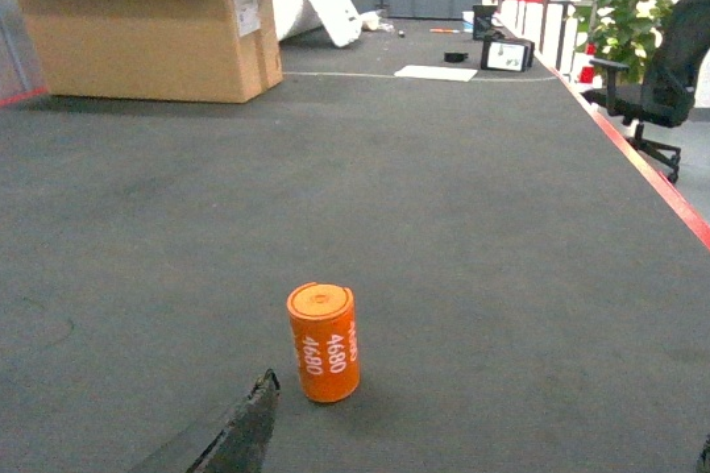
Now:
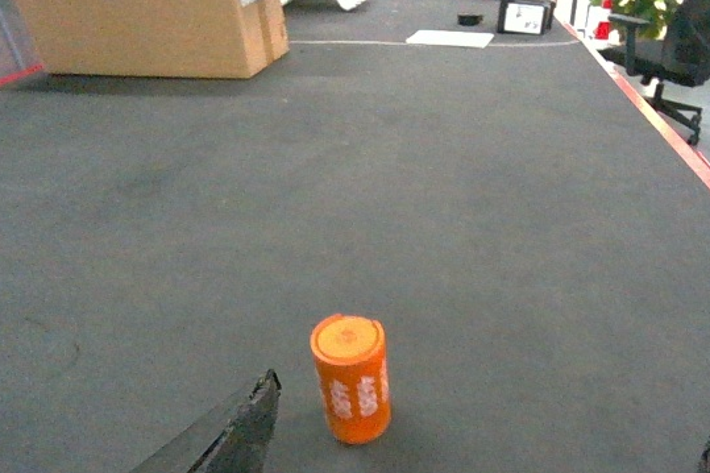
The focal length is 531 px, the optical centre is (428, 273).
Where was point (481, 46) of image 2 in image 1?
[464, 80]
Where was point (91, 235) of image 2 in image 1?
[88, 231]
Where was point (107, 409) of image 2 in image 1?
[97, 372]
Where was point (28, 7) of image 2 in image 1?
[37, 33]
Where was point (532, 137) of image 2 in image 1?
[507, 157]
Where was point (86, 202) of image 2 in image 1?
[84, 204]
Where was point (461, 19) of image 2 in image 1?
[447, 56]
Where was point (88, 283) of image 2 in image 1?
[84, 271]
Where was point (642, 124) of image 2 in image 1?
[610, 149]
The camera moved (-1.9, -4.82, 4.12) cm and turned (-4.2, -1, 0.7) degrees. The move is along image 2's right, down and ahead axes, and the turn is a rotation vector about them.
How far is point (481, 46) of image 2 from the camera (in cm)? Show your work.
Same point in image 1: (464, 80)
Lens distortion: small
Corrected for the turn = (464, 80) rotated by (4.2, 1, -0.7) degrees = (472, 34)
Disparity in y = 34 − 46 = -12 px
Pixels from centre = 34 − 273 = -239 px
Depth = (focal length × move down − pixels from centre × move ahead) ÷ disparity = (531 × (-4.82) − (-239) × 4.12) ÷ (-12) = (-2559.42 − (-984.68)) ÷ (-12) = -1574.74 ÷ (-12) = 131.2 cm
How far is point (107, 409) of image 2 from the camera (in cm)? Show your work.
Same point in image 1: (97, 372)
Lens distortion: small
Corrected for the turn = (97, 372) rotated by (4.2, 1, -0.7) degrees = (114, 335)
Disparity in y = 335 − 409 = -74 px
Pixels from centre = 335 − 273 = 62 px
Depth = (focal length × move down − pixels from centre × move ahead) ÷ disparity = (531 × (-4.82) − 62 × 4.12) ÷ (-74) = (-2559.42 − 255.44) ÷ (-74) = -2814.86 ÷ (-74) = 38.0 cm
